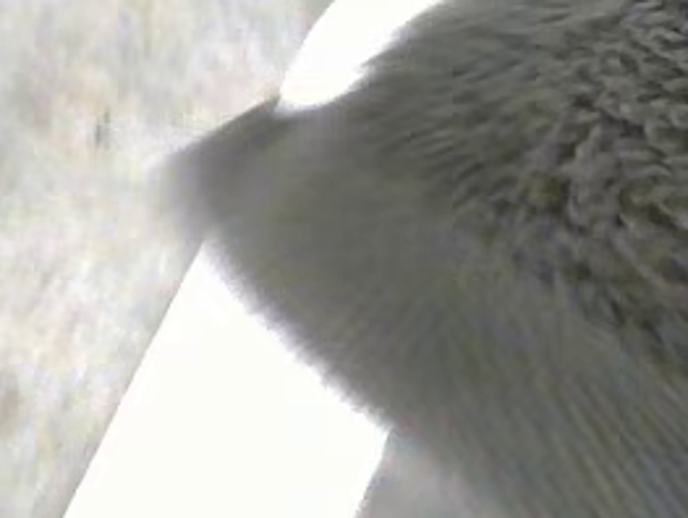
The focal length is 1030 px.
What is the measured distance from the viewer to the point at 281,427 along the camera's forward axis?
48.6 centimetres

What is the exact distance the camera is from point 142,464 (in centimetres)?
59.8

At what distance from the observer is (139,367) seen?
2.279ft

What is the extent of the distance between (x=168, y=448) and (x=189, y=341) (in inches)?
3.69

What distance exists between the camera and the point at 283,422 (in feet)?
1.599

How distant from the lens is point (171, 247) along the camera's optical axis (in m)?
0.744

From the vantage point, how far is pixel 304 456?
17.74 inches

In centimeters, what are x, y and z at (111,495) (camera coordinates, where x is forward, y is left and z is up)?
(60.1, 13.5, -13.6)

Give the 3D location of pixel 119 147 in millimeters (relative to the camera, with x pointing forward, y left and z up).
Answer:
(736, 164, 81)

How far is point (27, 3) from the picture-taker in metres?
0.719

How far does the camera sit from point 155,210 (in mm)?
742
